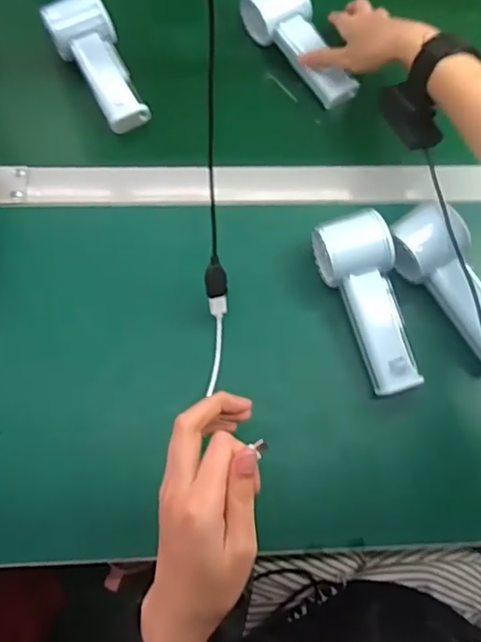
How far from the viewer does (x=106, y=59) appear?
52.3 centimetres

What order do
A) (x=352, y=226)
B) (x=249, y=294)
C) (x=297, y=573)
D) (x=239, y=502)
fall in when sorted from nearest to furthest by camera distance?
1. (x=239, y=502)
2. (x=352, y=226)
3. (x=249, y=294)
4. (x=297, y=573)

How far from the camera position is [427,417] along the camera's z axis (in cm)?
49.7

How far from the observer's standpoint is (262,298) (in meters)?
0.506

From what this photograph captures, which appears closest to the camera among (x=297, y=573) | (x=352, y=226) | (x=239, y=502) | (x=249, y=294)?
(x=239, y=502)

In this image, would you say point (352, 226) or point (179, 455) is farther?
point (352, 226)

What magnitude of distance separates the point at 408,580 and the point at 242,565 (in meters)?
0.336

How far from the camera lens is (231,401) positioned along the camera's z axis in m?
0.366

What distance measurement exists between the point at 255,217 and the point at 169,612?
0.306 m

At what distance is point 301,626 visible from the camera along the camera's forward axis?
1.797 feet

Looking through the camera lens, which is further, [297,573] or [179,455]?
[297,573]

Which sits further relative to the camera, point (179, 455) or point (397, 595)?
point (397, 595)

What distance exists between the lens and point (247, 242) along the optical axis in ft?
1.652

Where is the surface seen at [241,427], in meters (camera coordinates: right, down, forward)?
(0.002, 0.090, 0.506)

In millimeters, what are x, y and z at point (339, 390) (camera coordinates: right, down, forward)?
(87, 57, 491)

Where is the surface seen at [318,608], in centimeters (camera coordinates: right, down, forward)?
(7.4, 26.2, 55.6)

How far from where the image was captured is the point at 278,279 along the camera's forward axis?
50.3 cm

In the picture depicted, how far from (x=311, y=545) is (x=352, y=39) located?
437mm

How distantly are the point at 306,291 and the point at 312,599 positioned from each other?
0.294 meters

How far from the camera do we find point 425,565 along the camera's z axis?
24.23 inches

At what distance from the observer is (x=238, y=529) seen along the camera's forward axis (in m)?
0.341

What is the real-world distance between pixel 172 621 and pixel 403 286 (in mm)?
313

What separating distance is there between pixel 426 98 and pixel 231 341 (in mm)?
273
